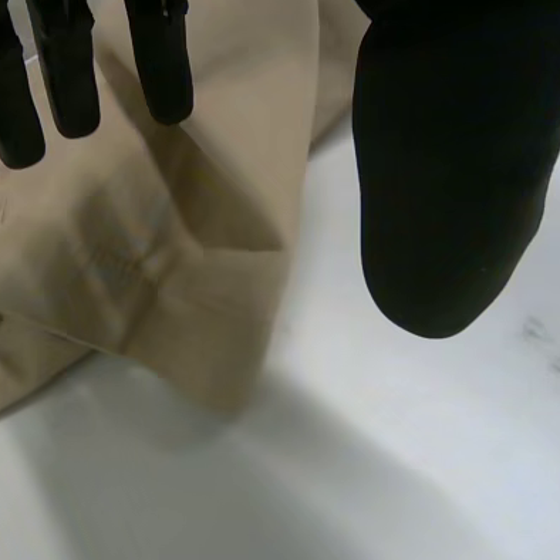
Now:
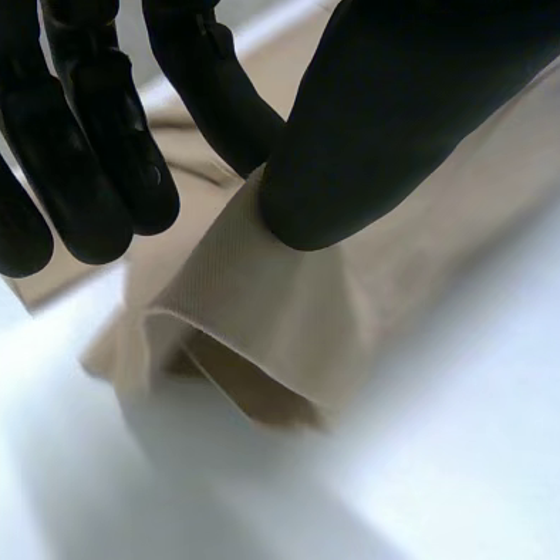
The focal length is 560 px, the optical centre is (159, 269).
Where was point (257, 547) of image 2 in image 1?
out of view
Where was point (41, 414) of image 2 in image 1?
out of view
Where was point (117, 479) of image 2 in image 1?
out of view
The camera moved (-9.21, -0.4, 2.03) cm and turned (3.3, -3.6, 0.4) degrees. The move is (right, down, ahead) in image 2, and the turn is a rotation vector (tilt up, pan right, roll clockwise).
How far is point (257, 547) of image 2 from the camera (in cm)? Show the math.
In image 1: out of view, so can't triangulate
Depth ~ 19.9 cm
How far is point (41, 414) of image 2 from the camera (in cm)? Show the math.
In image 1: out of view, so can't triangulate
Depth ~ 29.7 cm
